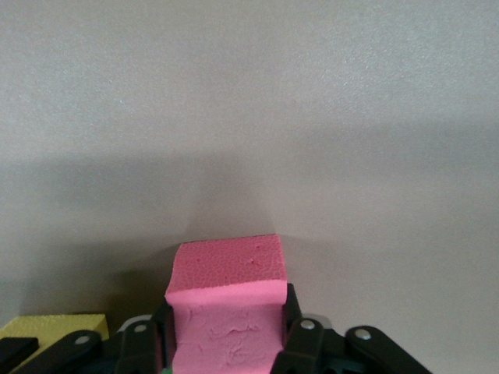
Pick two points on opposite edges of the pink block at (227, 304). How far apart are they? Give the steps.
Actual span ≈ 5.0 cm
Edge pixels: (170, 304), (283, 304)
Span in the image = 283 − 170 = 113 px
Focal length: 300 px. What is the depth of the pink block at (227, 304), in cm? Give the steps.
Distance from the camera = focal length × actual span / span in the image = 300 × 5.0 / 113 = 13.3 cm
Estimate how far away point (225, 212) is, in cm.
18.1
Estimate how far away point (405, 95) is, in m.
0.166
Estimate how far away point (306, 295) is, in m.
0.193
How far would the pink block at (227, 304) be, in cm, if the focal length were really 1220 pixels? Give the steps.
Distance from the camera = focal length × actual span / span in the image = 1220 × 5.0 / 113 = 54.0 cm
